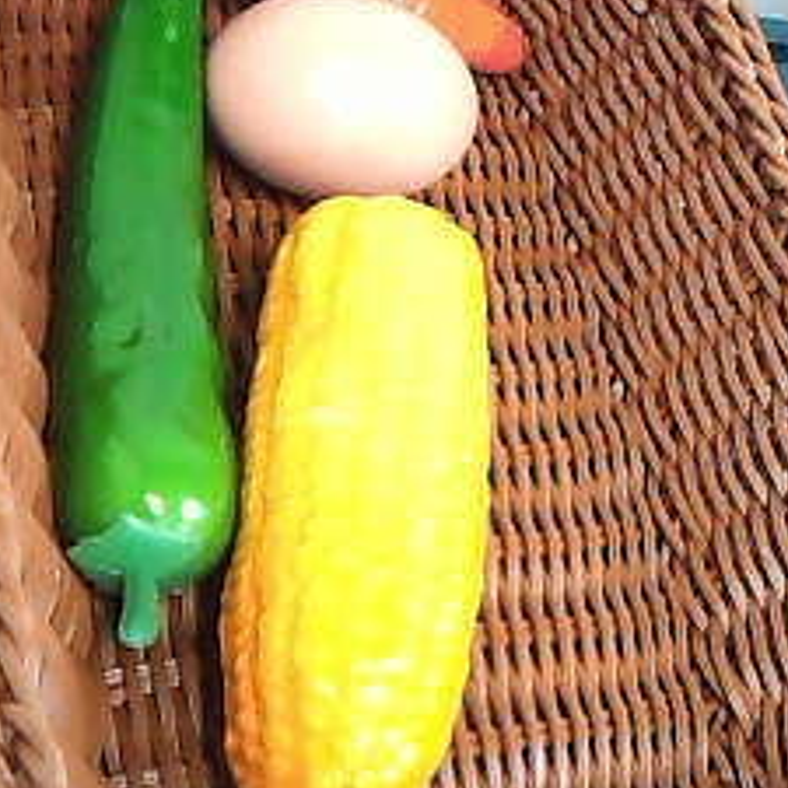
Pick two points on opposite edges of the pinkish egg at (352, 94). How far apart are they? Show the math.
True size ≈ 5.8 cm
Edges: (211, 94), (478, 94)
Size in the image = 478 − 211 = 267 px
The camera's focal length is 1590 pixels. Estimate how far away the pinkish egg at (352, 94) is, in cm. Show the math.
Distance from the camera = focal length × true size ÷ size in the image = 1590 × 5.8 ÷ 267 = 34.5 cm
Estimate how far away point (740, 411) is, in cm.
35.5
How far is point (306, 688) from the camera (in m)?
0.269
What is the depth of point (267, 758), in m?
0.270
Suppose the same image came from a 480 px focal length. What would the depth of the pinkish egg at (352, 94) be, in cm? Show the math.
Distance from the camera = focal length × true size ÷ size in the image = 480 × 5.8 ÷ 267 = 10.4 cm
